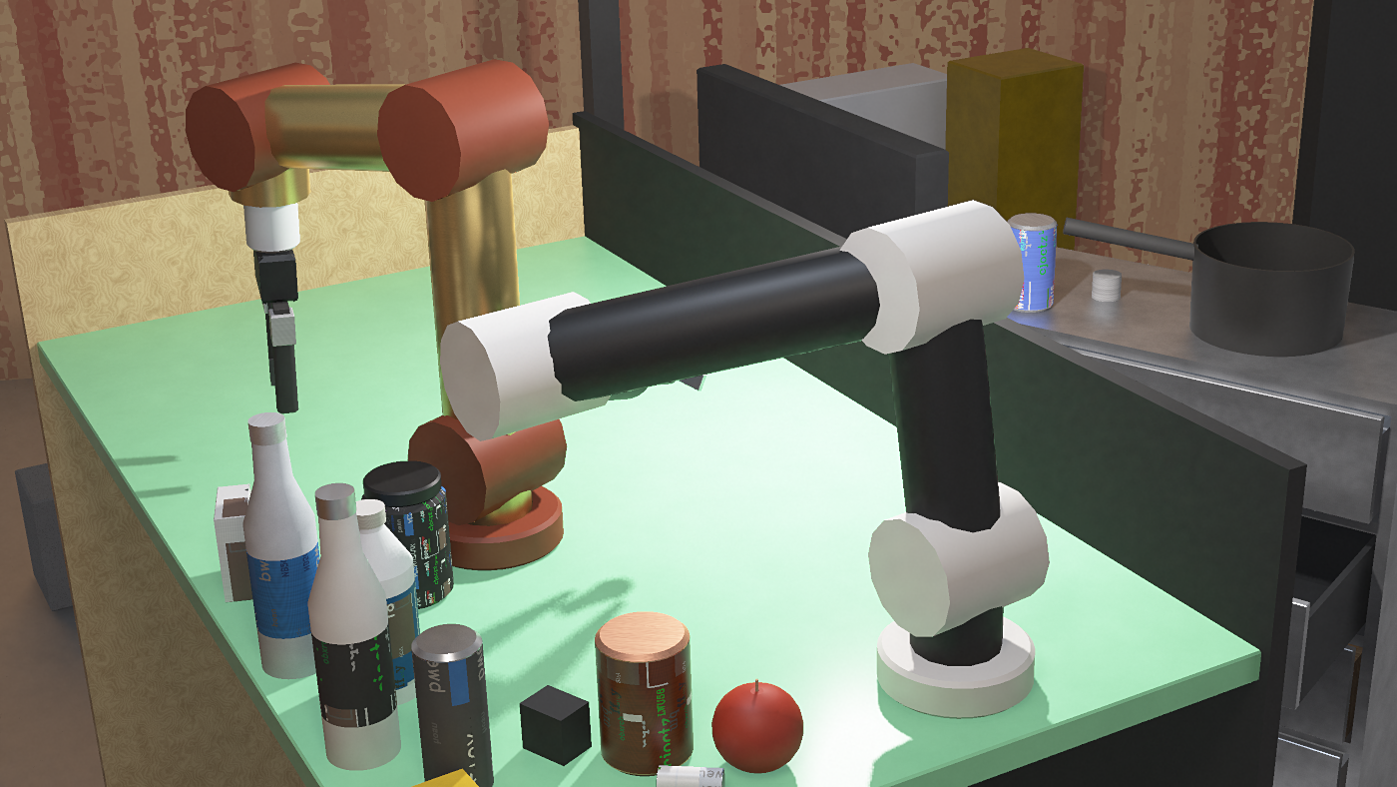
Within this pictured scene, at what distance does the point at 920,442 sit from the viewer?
1514 mm

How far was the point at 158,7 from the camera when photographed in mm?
4343

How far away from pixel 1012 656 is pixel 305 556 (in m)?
0.596

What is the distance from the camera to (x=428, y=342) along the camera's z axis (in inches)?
93.34

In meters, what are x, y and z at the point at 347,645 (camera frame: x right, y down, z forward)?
(-0.270, 0.194, 1.470)

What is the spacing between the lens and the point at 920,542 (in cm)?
151.7

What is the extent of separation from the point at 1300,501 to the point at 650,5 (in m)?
3.146

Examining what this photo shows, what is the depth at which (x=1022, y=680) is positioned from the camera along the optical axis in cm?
156.6

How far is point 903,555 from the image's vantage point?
1540 mm

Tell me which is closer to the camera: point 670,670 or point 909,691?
point 670,670

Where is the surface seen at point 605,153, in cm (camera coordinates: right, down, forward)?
(-12.8, -32.8, 261.6)

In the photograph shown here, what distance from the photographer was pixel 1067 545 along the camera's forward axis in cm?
183.0

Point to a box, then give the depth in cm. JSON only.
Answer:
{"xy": [232, 541], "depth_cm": 175.0}

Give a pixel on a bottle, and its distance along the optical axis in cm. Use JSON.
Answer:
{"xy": [279, 553], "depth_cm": 159.7}

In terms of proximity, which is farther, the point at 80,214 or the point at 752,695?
the point at 80,214

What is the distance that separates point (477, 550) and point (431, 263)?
0.905ft

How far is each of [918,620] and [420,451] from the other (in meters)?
0.531

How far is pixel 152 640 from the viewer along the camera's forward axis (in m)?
2.622

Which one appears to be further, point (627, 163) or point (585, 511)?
point (627, 163)
